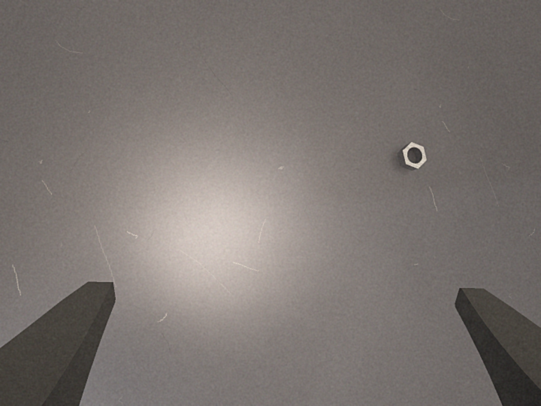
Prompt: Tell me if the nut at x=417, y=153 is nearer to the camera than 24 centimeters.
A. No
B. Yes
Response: B

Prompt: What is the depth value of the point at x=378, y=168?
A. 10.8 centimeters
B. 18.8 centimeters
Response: B

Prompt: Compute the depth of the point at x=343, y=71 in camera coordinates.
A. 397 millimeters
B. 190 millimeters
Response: B

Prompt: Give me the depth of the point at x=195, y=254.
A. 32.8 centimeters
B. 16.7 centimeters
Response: B

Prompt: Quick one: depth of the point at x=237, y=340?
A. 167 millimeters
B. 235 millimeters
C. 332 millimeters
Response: A

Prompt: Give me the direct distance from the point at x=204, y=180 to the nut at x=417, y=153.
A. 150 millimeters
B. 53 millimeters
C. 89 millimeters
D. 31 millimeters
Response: C

